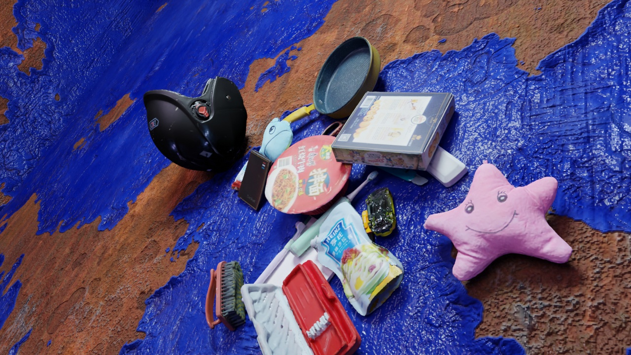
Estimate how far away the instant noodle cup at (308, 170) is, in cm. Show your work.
Edges: (267, 175), (350, 174)
Physical size parallel to the image plane ≈ 16.8 cm
Size in pixels = √((350 − 267)² + (175 − 174)²) = 83 px
Focal length ≈ 450 px
Distance = focal length × physical size ÷ size in pixels = 450 × 16.8 ÷ 83 = 91.1 cm
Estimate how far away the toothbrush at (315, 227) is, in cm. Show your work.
Edges: (292, 253), (375, 171)
Physical size parallel to the image plane ≈ 22.1 cm
Size in pixels = √((375 − 292)² + (253 − 171)²) = 117 px
Distance = focal length × physical size ÷ size in pixels = 450 × 22.1 ÷ 117 = 85.0 cm
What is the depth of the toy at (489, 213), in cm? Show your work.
Edges: (424, 227), (552, 228)
Physical size parallel to the image plane ≈ 18.5 cm
Size in pixels = √((552 − 424)² + (228 − 227)²) = 128 px
Distance = focal length × physical size ÷ size in pixels = 450 × 18.5 ÷ 128 = 65.0 cm
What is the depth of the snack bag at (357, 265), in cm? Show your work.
Edges: (323, 221), (388, 298)
Physical size parallel to the image plane ≈ 16.9 cm
Size in pixels = √((388 − 323)² + (298 − 221)²) = 101 px
Distance = focal length × physical size ÷ size in pixels = 450 × 16.9 ÷ 101 = 75.3 cm
